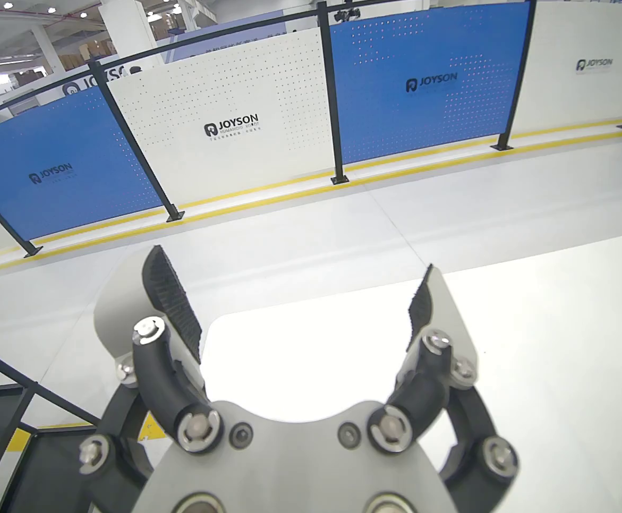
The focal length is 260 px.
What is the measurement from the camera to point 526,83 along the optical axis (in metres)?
1.887

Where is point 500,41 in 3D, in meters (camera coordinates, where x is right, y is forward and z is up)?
(1.339, 1.682, 1.516)

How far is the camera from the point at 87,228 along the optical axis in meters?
2.225

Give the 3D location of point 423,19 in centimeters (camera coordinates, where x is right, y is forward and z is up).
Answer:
(73.3, 156.5, 153.3)

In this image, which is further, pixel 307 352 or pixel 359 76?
pixel 359 76

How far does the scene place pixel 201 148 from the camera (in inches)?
74.46

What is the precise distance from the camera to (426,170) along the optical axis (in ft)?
6.563

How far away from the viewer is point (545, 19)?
5.311ft

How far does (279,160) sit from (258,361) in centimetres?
189.6

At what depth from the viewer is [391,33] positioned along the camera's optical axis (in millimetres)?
1590

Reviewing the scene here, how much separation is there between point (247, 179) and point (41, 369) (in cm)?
179.9

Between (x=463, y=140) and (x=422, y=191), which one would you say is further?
(x=463, y=140)

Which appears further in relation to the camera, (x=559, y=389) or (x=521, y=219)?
(x=521, y=219)

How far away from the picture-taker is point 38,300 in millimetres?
1629

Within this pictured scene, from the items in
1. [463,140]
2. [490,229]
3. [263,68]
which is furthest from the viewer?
[463,140]

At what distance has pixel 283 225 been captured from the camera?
1.795 meters

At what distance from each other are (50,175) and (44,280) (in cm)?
82.7

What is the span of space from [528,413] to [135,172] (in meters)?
2.484

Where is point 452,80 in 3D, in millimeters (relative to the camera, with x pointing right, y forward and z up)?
(1041, 1813, 1286)

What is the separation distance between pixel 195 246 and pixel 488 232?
1881 mm

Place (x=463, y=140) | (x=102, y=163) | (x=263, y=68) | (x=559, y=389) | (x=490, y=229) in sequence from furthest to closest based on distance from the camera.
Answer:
(x=463, y=140), (x=102, y=163), (x=263, y=68), (x=490, y=229), (x=559, y=389)

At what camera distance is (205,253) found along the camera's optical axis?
67.71 inches

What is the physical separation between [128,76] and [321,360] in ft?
6.990
